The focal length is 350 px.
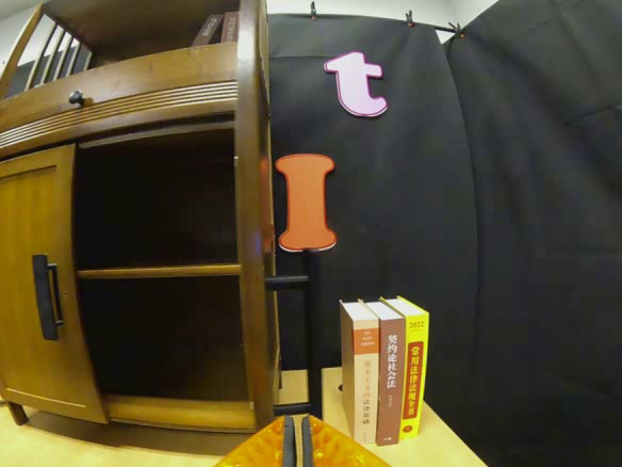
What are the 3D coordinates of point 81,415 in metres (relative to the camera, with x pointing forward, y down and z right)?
(0.405, 0.345, -0.390)

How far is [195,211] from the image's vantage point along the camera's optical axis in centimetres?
76.2

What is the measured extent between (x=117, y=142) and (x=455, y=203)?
882 mm

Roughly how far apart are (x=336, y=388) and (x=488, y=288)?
21.55 inches

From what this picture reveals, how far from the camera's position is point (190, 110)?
1.379 ft

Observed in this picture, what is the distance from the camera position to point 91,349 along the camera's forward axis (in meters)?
0.42

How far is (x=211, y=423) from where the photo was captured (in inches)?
17.12

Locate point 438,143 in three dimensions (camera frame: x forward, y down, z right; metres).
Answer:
(0.966, -0.316, 0.390)

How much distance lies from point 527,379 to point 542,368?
0.06 metres

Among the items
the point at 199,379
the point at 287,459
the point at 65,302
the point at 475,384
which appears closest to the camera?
the point at 287,459

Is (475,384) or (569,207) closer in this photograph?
(569,207)

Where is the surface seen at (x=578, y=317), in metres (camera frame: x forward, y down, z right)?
(0.613, 0.209, 0.651)

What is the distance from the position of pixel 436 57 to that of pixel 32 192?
4.045 ft

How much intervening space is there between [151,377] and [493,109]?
4.019ft

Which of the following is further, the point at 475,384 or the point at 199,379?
the point at 475,384

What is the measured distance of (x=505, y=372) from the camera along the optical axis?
79.6 cm

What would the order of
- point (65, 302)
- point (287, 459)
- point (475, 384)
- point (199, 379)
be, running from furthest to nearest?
point (475, 384) > point (199, 379) > point (65, 302) > point (287, 459)

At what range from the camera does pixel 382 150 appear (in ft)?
3.17

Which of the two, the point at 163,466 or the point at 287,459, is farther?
the point at 163,466

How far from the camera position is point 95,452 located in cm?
40.3

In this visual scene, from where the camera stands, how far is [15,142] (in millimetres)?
396

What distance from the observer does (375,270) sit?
94.4cm

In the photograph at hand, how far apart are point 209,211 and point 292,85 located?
54.4 cm
